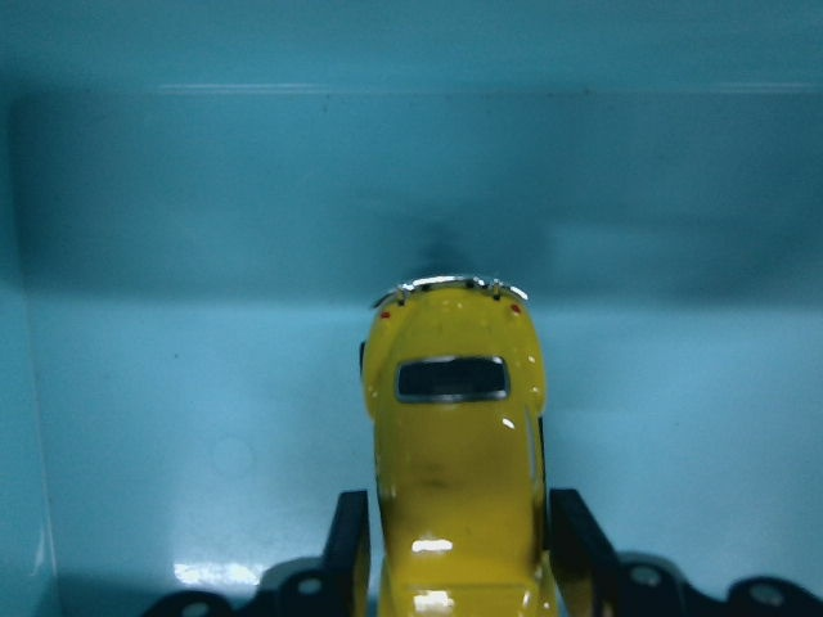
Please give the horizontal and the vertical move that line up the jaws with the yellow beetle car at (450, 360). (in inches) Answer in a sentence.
That's 0.1in left and 1.9in up.
